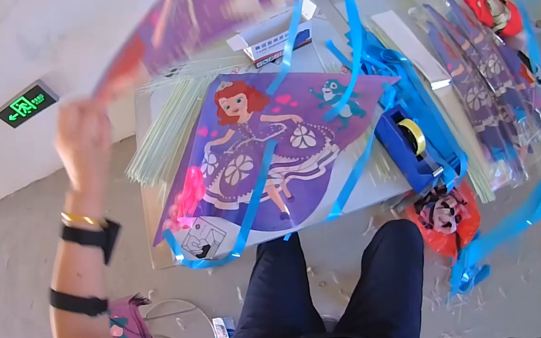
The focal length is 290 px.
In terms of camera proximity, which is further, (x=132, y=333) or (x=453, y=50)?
(x=453, y=50)

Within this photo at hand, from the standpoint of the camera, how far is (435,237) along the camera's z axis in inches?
38.11

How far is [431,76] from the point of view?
76.5cm

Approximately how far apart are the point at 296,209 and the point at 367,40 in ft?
2.013

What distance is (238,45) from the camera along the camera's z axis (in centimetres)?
78.3

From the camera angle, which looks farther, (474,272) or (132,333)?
(474,272)

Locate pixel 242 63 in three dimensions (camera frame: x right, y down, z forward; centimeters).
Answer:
(-9.0, -34.1, 88.8)

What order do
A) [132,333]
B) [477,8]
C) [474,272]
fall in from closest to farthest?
1. [132,333]
2. [477,8]
3. [474,272]

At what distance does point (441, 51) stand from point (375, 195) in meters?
0.557

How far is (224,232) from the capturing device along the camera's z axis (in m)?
0.703

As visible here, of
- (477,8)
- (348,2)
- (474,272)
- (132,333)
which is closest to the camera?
(348,2)

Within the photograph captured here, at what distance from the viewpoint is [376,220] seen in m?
1.110

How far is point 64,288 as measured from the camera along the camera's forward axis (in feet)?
0.894

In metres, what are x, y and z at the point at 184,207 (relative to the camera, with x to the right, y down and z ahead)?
(-0.203, 0.093, 0.661)

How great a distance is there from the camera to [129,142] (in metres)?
1.399

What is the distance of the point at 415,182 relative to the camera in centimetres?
64.7

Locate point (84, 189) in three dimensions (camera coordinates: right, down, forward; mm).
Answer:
(-251, 29, 330)

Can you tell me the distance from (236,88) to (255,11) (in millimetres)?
617

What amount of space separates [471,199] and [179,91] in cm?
113.5

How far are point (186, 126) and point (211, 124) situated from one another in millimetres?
83

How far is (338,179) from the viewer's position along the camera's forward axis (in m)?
0.709

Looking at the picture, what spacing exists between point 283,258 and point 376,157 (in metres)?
0.348

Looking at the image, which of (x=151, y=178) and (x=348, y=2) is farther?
(x=151, y=178)
